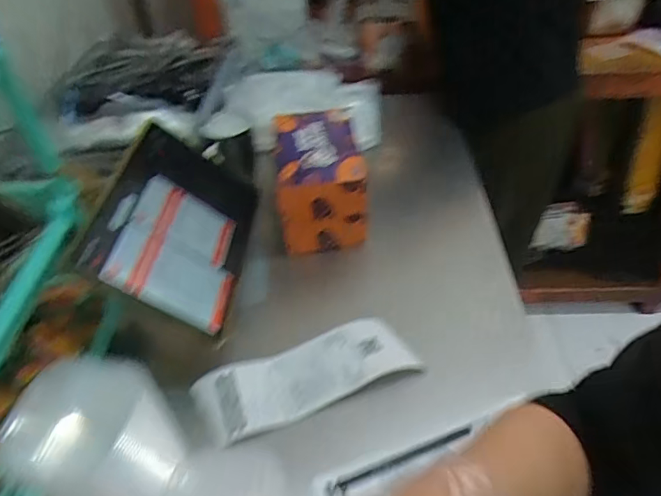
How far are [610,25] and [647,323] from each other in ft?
3.247

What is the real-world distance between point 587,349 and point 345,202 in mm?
1354

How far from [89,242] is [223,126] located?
341 millimetres

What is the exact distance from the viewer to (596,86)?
3.507 feet

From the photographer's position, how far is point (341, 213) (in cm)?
63.3

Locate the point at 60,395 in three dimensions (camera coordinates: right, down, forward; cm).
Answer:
(-18.0, 9.9, 32.7)

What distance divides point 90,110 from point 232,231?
1.632ft

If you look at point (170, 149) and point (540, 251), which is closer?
point (170, 149)

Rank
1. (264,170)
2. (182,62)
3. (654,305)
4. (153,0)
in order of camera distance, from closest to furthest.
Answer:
(264,170), (182,62), (153,0), (654,305)

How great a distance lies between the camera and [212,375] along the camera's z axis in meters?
0.526

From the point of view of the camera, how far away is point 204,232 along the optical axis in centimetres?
57.1

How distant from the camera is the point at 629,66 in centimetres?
109.1

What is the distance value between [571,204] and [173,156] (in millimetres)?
1402

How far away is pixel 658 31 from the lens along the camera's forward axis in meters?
1.173

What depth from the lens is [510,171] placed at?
1401mm

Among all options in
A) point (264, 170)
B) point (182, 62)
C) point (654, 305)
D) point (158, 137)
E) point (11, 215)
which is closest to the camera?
point (11, 215)

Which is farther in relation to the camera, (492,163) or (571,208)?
(571,208)

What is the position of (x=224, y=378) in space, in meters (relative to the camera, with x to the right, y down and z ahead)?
(-0.113, 0.138, 0.521)

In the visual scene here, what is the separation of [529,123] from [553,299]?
0.656 m

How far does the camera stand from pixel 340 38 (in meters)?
1.169

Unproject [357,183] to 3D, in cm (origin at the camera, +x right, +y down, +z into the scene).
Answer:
(3.3, -7.9, 60.4)

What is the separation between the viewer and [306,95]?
97.7 centimetres

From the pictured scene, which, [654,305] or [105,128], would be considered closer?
[105,128]
